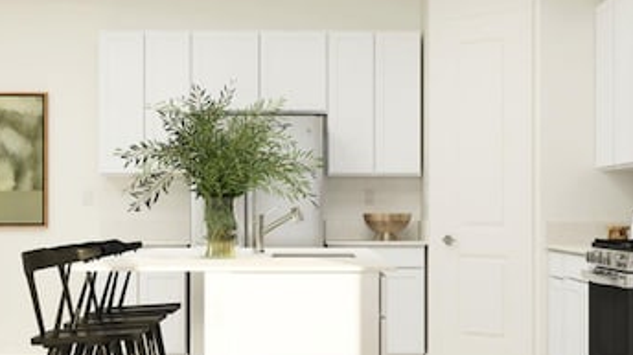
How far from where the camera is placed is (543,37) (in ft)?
20.6

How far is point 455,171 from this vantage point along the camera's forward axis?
21.7 feet

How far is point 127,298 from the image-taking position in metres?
7.00

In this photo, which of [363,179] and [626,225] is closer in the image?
[626,225]

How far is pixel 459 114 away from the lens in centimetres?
661

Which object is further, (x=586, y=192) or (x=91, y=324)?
(x=586, y=192)

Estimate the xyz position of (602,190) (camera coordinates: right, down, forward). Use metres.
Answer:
(1.78, 0.08, 6.24)

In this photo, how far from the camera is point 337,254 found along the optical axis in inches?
187

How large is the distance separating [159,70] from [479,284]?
2.69 m

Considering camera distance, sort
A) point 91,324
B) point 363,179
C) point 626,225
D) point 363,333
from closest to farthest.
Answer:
point 363,333 < point 91,324 < point 626,225 < point 363,179

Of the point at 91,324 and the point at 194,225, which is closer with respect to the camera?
the point at 91,324

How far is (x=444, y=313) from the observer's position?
6643mm

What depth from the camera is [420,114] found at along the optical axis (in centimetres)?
713

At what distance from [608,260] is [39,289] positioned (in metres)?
4.36

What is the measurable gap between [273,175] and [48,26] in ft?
13.0

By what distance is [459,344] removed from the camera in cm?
655

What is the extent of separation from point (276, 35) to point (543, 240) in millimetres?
2380

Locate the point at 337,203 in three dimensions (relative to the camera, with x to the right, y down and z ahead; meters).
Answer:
(0.16, 0.19, 7.38)

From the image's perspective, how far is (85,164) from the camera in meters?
7.44

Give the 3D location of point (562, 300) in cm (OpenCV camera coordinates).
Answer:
(143, 72, 581)

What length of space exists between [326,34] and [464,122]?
4.09ft

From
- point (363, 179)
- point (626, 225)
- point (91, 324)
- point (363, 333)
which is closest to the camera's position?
point (363, 333)

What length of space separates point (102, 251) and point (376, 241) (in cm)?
295
